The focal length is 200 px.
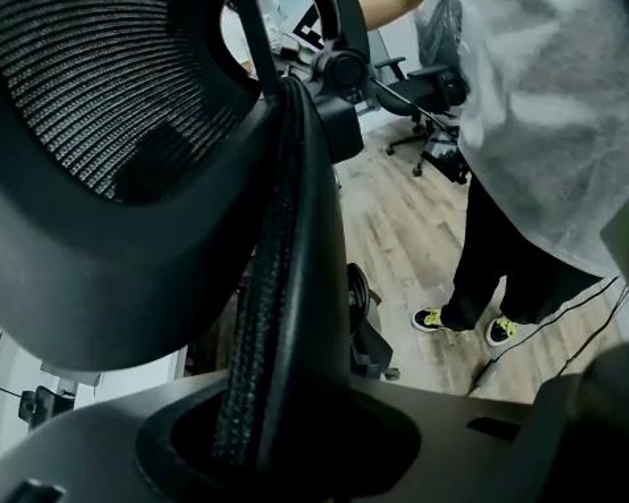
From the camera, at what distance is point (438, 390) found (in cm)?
69.9

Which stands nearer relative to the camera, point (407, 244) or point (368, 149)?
point (407, 244)

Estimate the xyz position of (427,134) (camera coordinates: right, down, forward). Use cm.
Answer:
(88.4, -89.2, 138.4)

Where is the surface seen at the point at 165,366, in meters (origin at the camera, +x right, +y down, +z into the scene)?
(-0.367, 0.293, 0.367)

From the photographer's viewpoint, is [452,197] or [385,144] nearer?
[452,197]

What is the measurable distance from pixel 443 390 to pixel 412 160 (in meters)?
1.500

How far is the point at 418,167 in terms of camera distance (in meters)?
1.347

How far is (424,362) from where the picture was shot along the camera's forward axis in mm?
788

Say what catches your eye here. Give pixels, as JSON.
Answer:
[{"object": "backrest", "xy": [279, 275]}]

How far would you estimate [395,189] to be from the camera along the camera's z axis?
1.393 metres

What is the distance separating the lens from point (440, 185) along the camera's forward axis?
49.39 inches

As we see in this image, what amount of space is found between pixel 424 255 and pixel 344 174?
98.9 centimetres

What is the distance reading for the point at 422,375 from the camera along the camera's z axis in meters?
0.759

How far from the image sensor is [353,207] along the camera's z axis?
1461 millimetres

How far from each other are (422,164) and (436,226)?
1.918 feet

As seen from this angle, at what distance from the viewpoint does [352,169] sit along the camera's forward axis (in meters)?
1.702

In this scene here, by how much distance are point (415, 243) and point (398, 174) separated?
2.038ft
